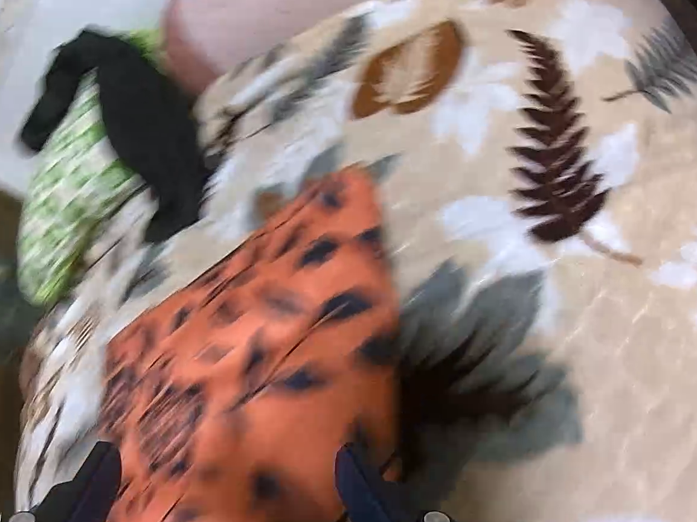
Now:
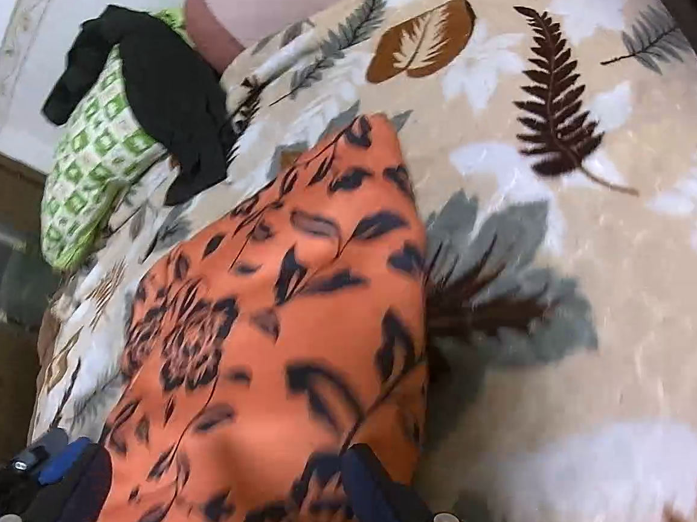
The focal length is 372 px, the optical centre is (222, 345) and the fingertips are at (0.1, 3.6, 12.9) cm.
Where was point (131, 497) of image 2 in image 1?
out of view
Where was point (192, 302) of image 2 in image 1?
[163, 385]
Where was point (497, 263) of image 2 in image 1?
[483, 345]
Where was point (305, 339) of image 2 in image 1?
[272, 438]
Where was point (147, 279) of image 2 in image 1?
[121, 341]
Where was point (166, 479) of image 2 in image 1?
out of view
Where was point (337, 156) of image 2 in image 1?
[308, 223]
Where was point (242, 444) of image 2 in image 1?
out of view
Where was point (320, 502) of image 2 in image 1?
out of view
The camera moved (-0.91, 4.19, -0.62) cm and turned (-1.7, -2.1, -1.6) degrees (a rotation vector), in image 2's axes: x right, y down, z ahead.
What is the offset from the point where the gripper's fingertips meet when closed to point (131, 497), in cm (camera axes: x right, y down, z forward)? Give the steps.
Same point in image 1: out of view, so can't triangulate
Depth ≈ 22.6 cm
Right of the camera ≈ -6.0 cm
Down from the camera ≈ 10.1 cm
Offset = (right, down, depth) - fingertips = (-6.0, 10.1, 22.6) - (0.1, 3.6, 12.9) = (-6.1, 6.5, 9.7) cm
Would the fingertips close on that exact spot? no
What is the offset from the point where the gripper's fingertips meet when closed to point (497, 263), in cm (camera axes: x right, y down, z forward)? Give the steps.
Same point in image 1: (483, 345)
Lens distortion: too large to triangulate
Depth ≈ 14.9 cm
Right of the camera ≈ 14.1 cm
Down from the camera ≈ -4.2 cm
Offset = (right, down, depth) - fingertips = (14.1, -4.2, 14.9) - (0.1, 3.6, 12.9) = (14.0, -7.8, 2.0) cm
Would the fingertips close on that exact spot? no
